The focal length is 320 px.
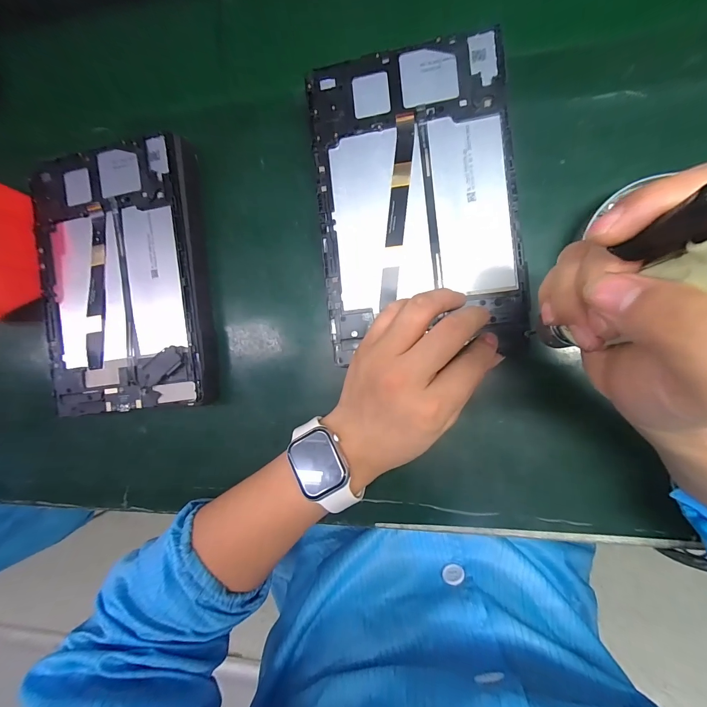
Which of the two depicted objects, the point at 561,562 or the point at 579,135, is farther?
the point at 561,562

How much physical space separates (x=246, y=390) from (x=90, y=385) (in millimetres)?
138

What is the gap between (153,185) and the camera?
11.09 inches

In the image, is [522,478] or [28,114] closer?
[522,478]

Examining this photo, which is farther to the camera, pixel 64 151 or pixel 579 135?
pixel 64 151

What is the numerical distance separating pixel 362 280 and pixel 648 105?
25.2 centimetres

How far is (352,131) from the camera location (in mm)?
255

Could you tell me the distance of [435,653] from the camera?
0.26m

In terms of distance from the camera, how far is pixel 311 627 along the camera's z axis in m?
0.30

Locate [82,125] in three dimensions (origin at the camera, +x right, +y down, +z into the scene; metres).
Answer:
(-0.267, -0.225, 0.318)

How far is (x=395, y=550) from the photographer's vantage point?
320 mm

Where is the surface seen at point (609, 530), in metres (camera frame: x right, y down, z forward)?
(0.200, 0.138, 0.253)

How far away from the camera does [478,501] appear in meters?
0.27

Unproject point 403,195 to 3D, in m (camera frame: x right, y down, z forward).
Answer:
(0.039, -0.123, 0.251)

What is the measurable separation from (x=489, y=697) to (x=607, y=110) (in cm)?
40.8

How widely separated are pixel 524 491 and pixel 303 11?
466 mm

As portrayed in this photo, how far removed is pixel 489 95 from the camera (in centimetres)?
23.8

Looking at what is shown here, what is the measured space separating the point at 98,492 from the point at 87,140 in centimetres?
61.3

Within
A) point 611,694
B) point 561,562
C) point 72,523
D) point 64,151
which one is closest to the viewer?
point 611,694

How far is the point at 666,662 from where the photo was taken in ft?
2.80

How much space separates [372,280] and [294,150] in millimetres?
147

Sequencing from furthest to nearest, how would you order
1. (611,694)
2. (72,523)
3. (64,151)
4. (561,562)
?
(72,523), (561,562), (64,151), (611,694)

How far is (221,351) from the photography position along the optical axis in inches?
12.15
